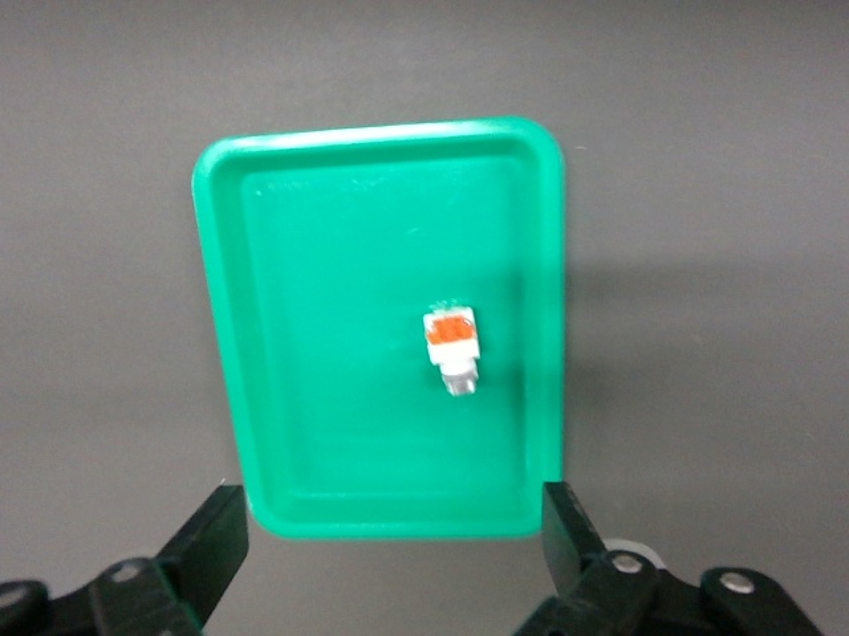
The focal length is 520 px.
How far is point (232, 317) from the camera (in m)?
0.40
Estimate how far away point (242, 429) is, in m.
0.42
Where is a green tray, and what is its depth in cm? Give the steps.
Pixel: (340, 232)
Opposite edges: (374, 128), (402, 537)
Size in pixels = √((402 − 374)² + (537 − 128)²) = 410 px
Real size ≈ 33.1 cm
Distance = focal length × real size ÷ size in pixels = 520 × 33.1 ÷ 410 = 42.0 cm
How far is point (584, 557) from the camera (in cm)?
11.4
